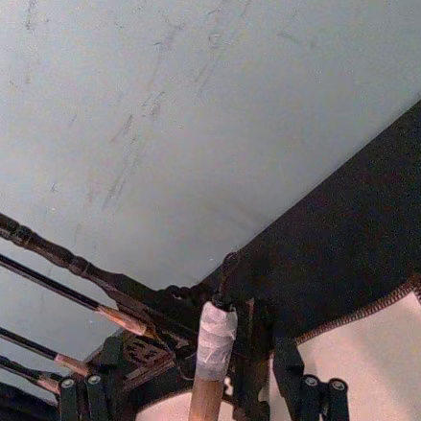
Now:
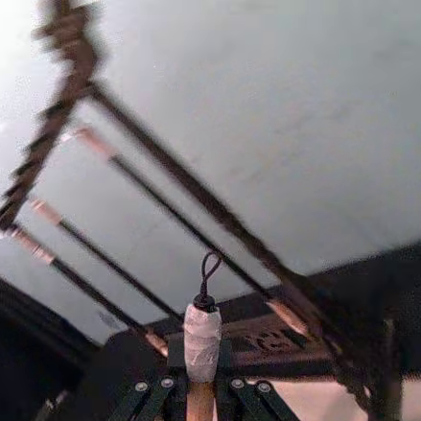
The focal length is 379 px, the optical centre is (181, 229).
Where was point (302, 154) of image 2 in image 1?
[143, 158]
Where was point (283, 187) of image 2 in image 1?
[142, 194]
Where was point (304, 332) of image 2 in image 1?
[145, 333]
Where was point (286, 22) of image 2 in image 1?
[68, 33]
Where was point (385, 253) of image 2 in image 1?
[259, 236]
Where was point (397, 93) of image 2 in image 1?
[193, 77]
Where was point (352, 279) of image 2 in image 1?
[236, 270]
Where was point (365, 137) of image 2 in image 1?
[188, 126]
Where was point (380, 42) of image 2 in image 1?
[155, 32]
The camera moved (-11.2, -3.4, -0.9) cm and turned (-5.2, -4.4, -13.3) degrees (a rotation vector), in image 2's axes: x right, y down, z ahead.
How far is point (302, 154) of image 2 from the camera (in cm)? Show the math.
In image 1: (143, 158)
Lens distortion: small
Without the rotation = (143, 158) rotated by (5.2, 4.4, 13.3) degrees = (193, 119)
Shift in x = 193 - 302 = -109 px
Pixels from centre = 193 - 181 = 12 px
Depth = (focal length * move right - pixels from centre * move ahead) / shift = (379 * (-11.2) - 12 * (-0.9)) / (-109) = (-4244.8 - (-10.8)) / (-109) = -4234 / (-109) = 38.8 cm
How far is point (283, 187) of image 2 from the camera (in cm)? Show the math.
In image 1: (142, 194)
Lens distortion: small
Without the rotation = (142, 194) rotated by (5.2, 4.4, 13.3) degrees = (184, 155)
Shift in x = 184 - 283 = -99 px
Pixels from centre = 184 - 181 = 3 px
Depth = (focal length * move right - pixels from centre * move ahead) / shift = (379 * (-11.2) - 3 * (-0.9)) / (-99) = (-4244.8 - (-2.7)) / (-99) = -4242.1 / (-99) = 42.8 cm
